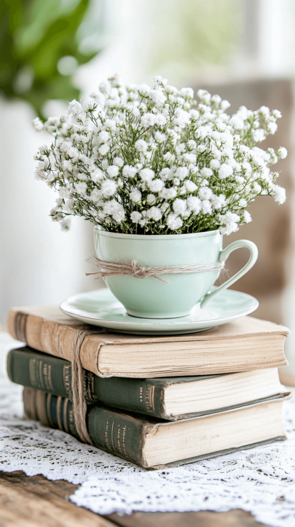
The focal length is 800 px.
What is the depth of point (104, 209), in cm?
57.3
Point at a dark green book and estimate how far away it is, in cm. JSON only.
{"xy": [144, 390], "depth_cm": 57.3}
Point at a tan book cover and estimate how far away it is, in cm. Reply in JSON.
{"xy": [154, 350], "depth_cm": 57.8}
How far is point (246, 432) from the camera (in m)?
0.620
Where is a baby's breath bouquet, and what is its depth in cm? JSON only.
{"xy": [157, 160], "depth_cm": 58.1}
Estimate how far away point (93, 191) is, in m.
0.572
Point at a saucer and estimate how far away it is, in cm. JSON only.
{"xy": [126, 322], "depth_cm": 58.3}
